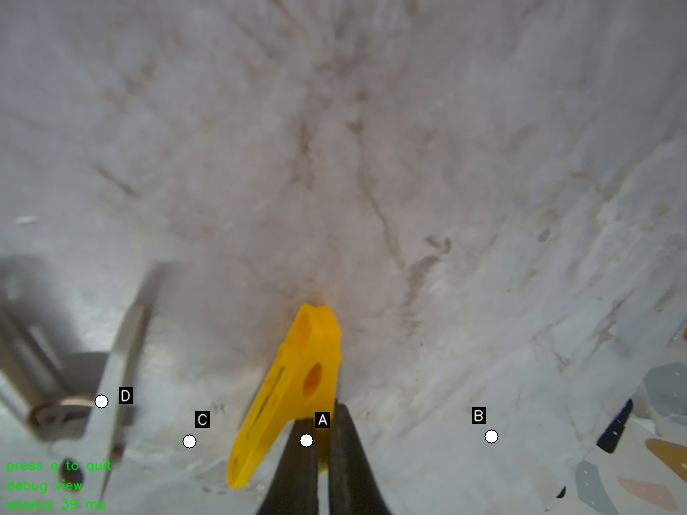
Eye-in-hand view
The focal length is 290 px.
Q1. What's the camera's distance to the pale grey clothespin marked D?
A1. 6.0 cm

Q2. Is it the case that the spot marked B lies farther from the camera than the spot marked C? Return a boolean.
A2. true

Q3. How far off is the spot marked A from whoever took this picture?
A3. 7.5 cm

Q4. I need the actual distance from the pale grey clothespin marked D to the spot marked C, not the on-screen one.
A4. 3.6 cm

